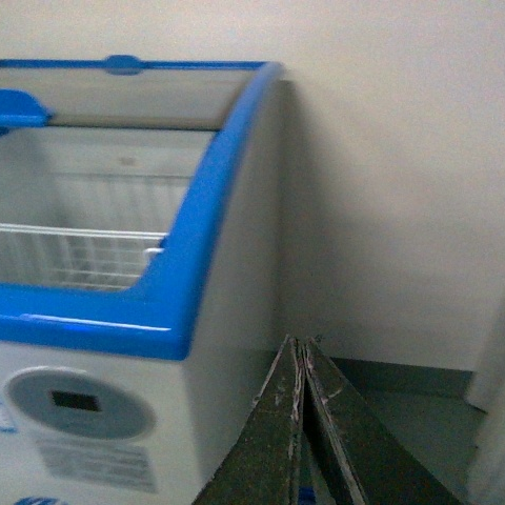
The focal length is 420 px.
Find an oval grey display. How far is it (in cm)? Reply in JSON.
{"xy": [79, 403], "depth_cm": 29.0}
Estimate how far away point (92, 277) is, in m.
0.771
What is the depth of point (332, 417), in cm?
7.1
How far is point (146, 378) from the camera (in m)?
0.266
